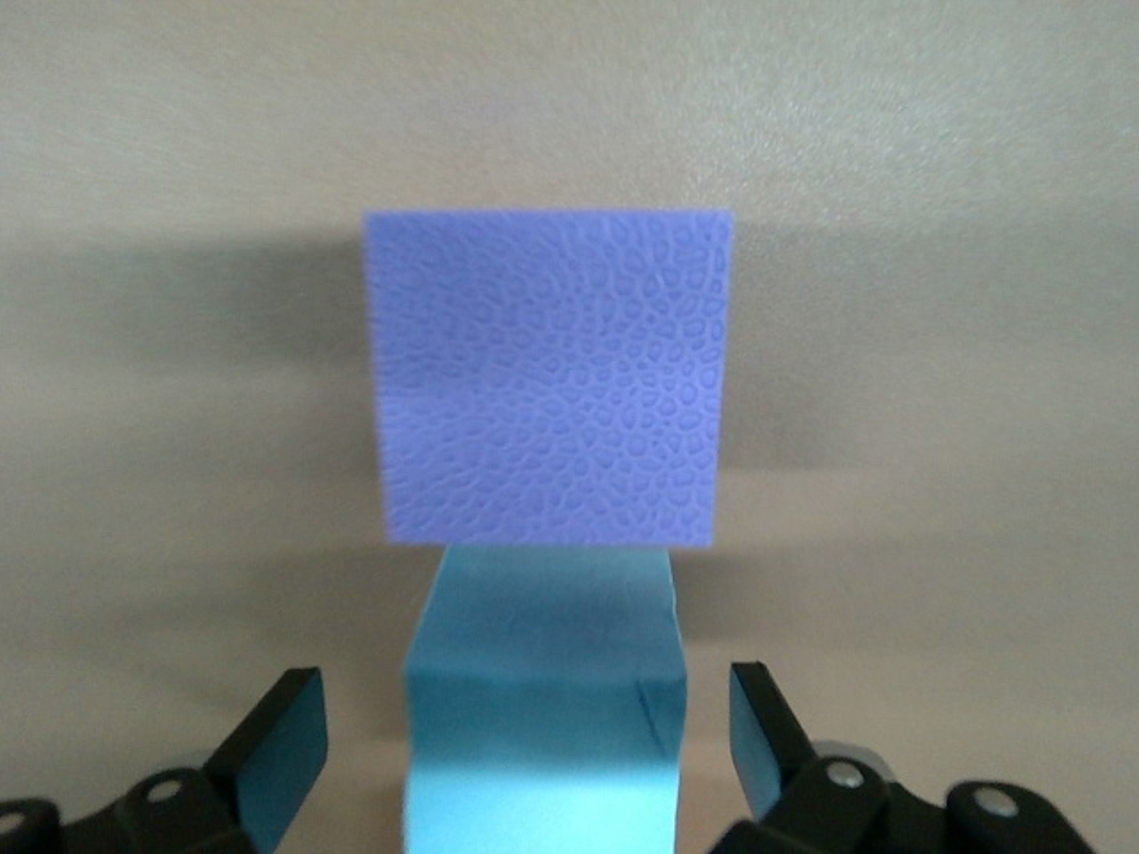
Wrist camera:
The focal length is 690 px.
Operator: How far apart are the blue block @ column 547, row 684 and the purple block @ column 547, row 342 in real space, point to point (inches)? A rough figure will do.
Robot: approx. 2 in
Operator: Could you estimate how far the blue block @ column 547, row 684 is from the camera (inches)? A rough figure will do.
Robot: approx. 5 in
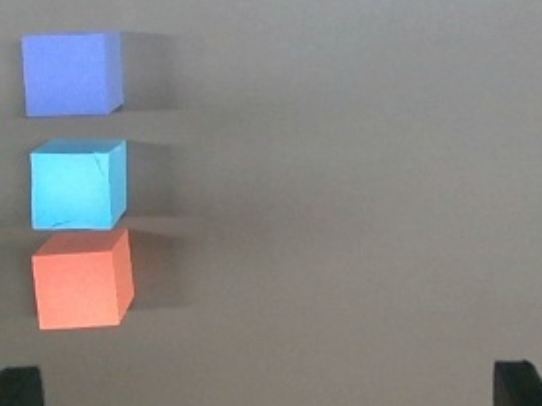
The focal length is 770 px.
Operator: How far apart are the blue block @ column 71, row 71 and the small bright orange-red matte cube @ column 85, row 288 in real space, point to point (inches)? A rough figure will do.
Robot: approx. 7 in
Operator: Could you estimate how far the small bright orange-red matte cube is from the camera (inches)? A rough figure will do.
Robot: approx. 23 in
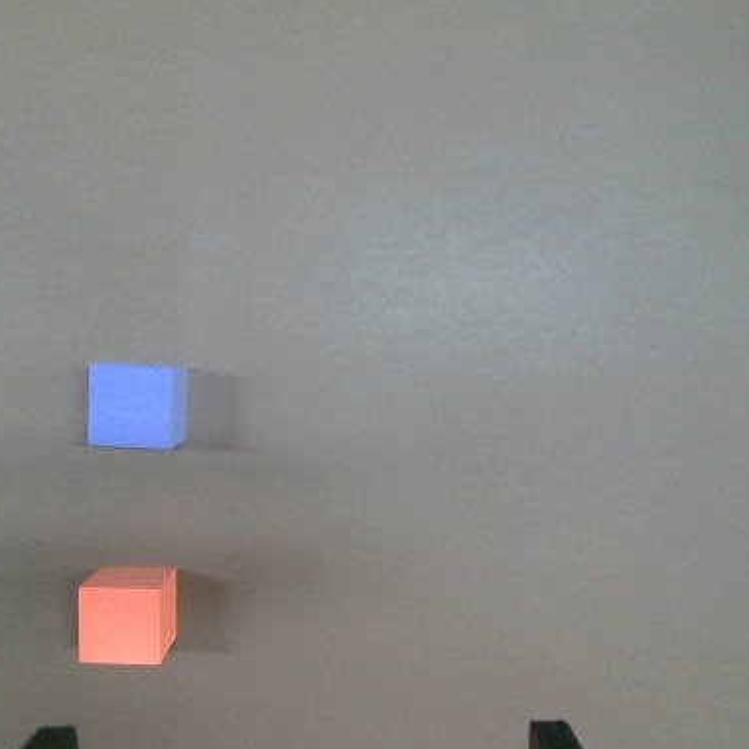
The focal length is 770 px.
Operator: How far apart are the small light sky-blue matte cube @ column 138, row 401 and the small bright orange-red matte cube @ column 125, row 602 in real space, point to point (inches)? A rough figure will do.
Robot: approx. 6 in
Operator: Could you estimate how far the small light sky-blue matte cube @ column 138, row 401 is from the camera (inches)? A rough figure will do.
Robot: approx. 22 in
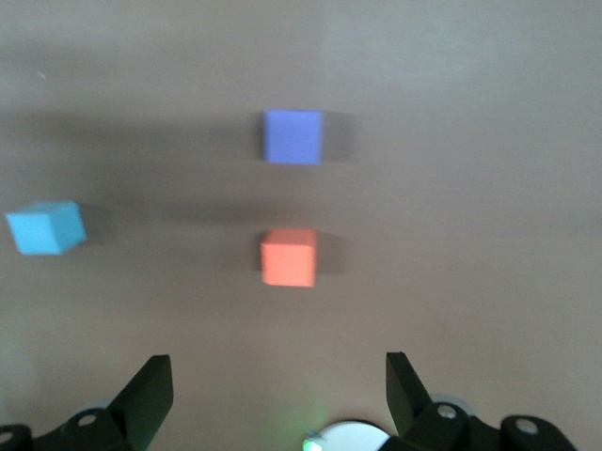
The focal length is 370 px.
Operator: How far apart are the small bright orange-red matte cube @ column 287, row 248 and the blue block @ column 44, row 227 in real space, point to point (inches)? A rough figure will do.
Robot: approx. 13 in
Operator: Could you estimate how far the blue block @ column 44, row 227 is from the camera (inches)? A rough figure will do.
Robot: approx. 19 in
